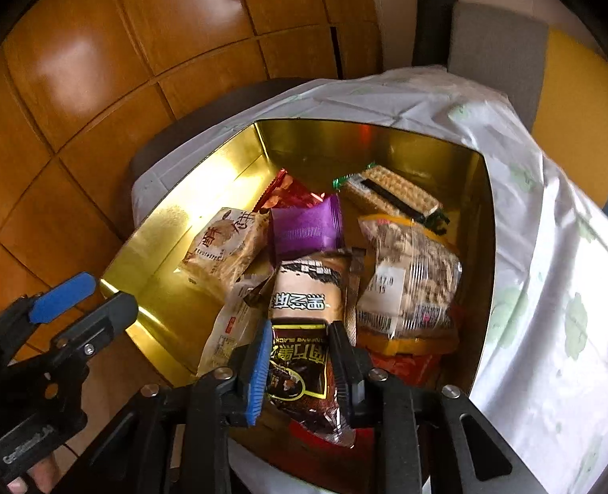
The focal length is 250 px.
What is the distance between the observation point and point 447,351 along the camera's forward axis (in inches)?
4.59

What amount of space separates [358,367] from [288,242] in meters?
0.114

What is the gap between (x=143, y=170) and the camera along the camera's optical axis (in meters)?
0.439

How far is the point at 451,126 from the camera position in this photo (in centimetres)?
28.8

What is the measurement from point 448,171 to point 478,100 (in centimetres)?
28.0

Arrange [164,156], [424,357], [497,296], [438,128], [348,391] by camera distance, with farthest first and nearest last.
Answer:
[164,156]
[438,128]
[497,296]
[424,357]
[348,391]

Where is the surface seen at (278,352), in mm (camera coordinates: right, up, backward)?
(-13, -52, -114)

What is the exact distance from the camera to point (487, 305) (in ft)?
0.318

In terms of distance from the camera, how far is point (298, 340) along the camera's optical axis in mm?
117

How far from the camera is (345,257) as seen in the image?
0.158 m

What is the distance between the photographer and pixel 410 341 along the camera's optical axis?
0.116 metres

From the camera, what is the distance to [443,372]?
0.115 metres

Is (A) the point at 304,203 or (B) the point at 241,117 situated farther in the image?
(B) the point at 241,117

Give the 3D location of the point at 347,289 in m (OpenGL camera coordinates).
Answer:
(0.026, -0.025, -0.142)

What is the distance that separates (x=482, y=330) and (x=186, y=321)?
8.32 inches

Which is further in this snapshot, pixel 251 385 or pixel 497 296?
pixel 497 296

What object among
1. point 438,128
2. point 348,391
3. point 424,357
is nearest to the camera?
point 348,391

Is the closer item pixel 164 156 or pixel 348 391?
pixel 348 391

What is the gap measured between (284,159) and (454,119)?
0.276 m

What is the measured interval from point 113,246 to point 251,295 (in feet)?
2.766

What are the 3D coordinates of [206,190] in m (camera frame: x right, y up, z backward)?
(-0.112, 0.067, -0.263)

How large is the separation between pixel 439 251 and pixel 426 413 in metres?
0.097

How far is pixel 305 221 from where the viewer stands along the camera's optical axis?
18.0 centimetres
